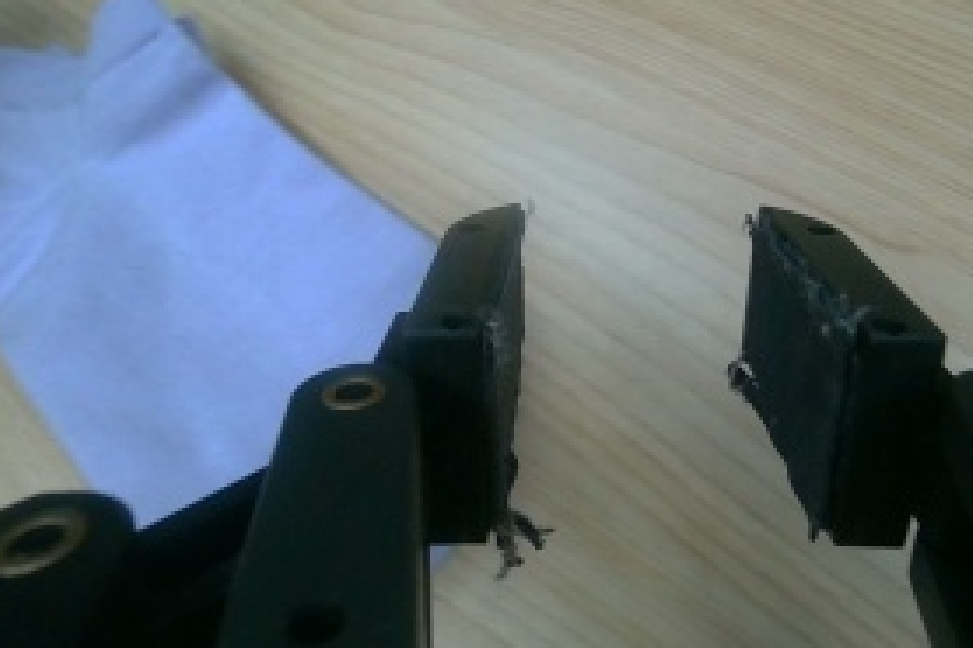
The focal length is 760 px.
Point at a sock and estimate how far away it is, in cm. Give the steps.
Pixel: (180, 267)
Edges: (19, 381), (260, 113)
Apparent size = sqrt((260 - 19)^2 + (381 - 113)^2) = 360 px
Physical size ≈ 8.7 cm
Distance from the camera = focal length * physical size / apparent size = 760 * 8.7 / 360 = 18.4 cm
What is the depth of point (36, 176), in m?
0.206
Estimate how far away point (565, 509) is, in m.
0.155
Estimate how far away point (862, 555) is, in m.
0.145
